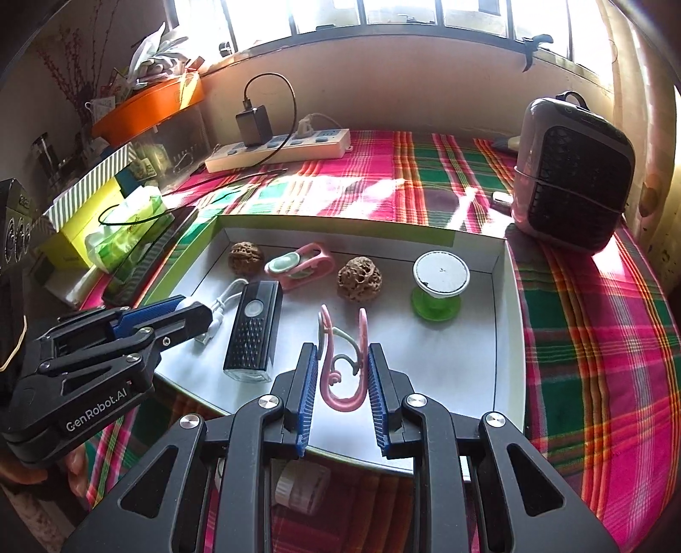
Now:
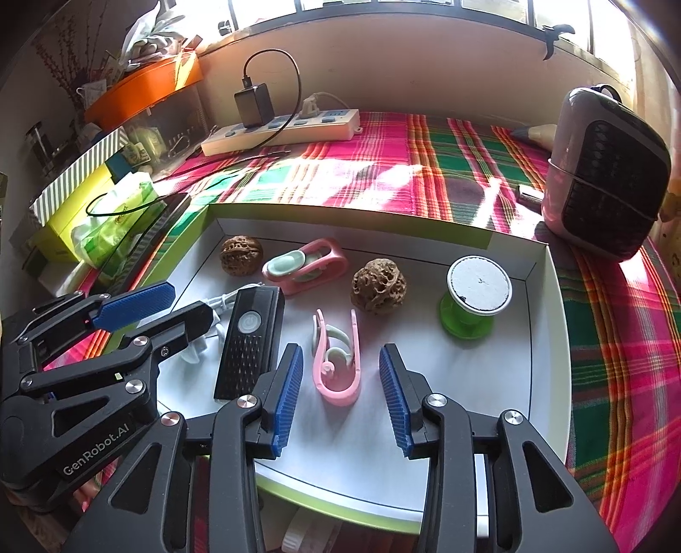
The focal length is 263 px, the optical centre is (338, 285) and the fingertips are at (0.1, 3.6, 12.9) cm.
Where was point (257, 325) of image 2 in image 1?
[260, 310]
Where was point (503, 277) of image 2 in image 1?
[462, 267]
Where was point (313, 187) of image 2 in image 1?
[307, 201]
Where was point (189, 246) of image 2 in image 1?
[199, 252]
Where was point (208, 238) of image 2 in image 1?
[216, 245]
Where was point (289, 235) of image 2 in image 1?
[286, 241]
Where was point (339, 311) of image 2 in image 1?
[328, 302]
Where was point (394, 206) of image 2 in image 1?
[377, 216]
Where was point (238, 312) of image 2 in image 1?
[245, 301]
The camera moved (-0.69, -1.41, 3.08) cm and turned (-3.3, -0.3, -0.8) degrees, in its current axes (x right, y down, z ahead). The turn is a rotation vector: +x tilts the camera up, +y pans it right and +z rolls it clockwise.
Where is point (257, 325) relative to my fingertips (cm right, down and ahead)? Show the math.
In image 1: (260, 310)
Lens distortion: small
Corrected for the turn = (260, 310) rotated by (3.3, 0.3, 0.8) degrees = (262, 294)
Disparity in y = 294 − 325 = -31 px
Pixels from centre = 294 − 285 = 9 px
Depth = (focal length × move down − pixels from centre × move ahead) / disparity = (263 × (-1.41) − 9 × 3.08) / (-31) = (-370.83 − 27.72) / (-31) = -398.55 / (-31) = 12.9 cm
Right of the camera = (x − centre x) × depth / focal length = (257 − 338) × 12.9 / 263 = -4.0 cm
Down from the camera = (y − centre y) × depth / focal length = (325 − 285) × 12.9 / 263 = 2.0 cm
From the fingertips = (right, down, depth) − fingertips = (-4.0, 2.0, 12.9) − (0.1, 3.6, 12.9) = (-4.1, -1.6, 0.0) cm
Would closing now pinch that exact spot? maybe
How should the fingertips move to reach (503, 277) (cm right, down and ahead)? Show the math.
In image 1: (462, 267)
Lens distortion: too large to triangulate
Estimated depth ≈ 11.0 cm
Right of the camera ≈ 8.0 cm
Down from the camera ≈ -0.4 cm
From the fingertips = (right, down, depth) − fingertips = (8.0, -0.4, 11.0) − (0.1, 3.6, 12.9) = (7.9, -4.0, -1.9) cm
Would closing now pinch that exact spot? no
